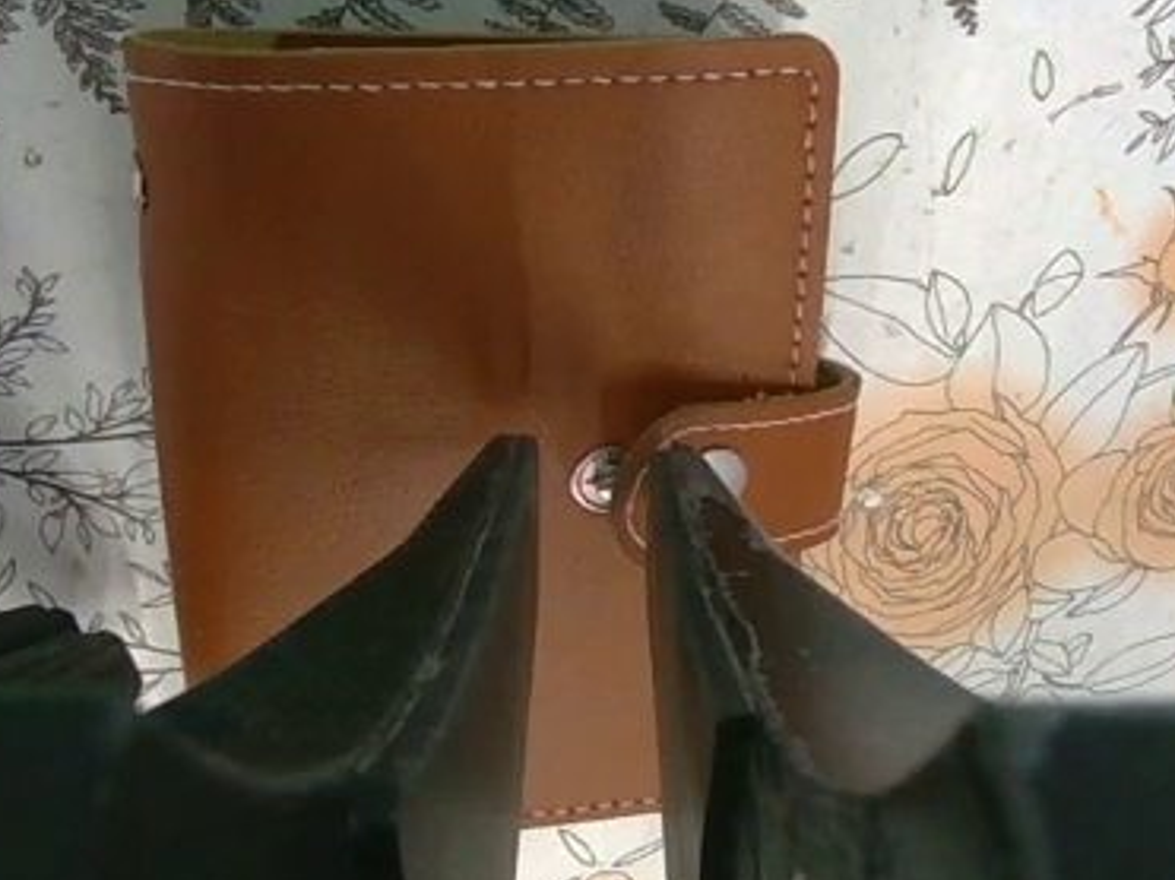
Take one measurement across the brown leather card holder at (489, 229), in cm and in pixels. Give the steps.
Actual size: about 8.3 cm
Opposite edges: (159, 428), (850, 428)
Size in pixels = 850 - 159 = 691 px
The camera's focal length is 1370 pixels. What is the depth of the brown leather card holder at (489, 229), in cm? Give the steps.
Distance = focal length * actual size / size in pixels = 1370 * 8.3 / 691 = 16.5 cm
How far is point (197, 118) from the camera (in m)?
0.144
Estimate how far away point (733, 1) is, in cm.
16.5
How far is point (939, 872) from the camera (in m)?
0.043
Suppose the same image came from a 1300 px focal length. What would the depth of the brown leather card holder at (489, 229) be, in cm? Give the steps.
Distance = focal length * actual size / size in pixels = 1300 * 8.3 / 691 = 15.6 cm
